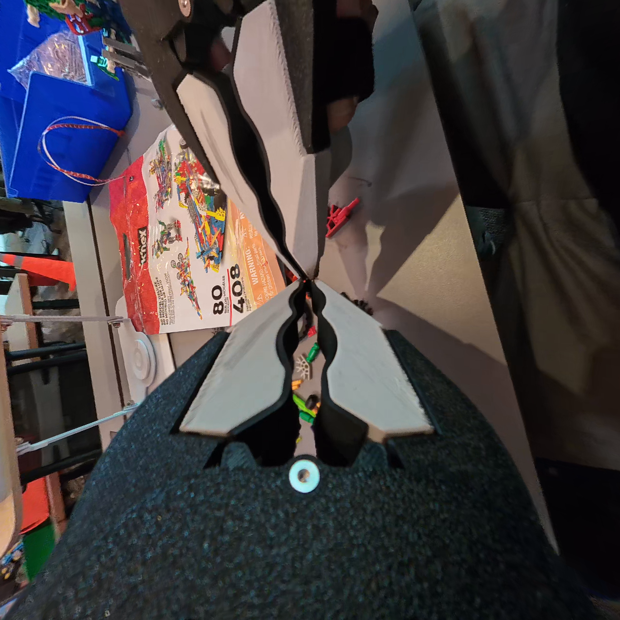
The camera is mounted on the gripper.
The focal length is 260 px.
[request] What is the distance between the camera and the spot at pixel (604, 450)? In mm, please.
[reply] 202
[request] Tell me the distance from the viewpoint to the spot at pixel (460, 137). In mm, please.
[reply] 239
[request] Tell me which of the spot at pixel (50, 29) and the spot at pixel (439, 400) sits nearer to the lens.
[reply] spot at pixel (439, 400)
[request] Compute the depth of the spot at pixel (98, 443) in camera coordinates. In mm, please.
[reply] 1219
